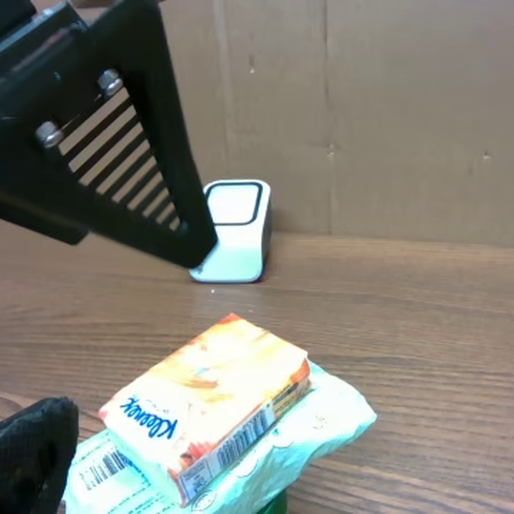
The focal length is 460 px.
Question: If the orange tissue pack moves right, does it get farther from the gripper? Return JSON.
Answer: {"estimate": false}

Question: Is the barcode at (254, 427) outside the sphere of radius 4.2 centimeters centered on the gripper fingertips? Return JSON.
Answer: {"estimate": true}

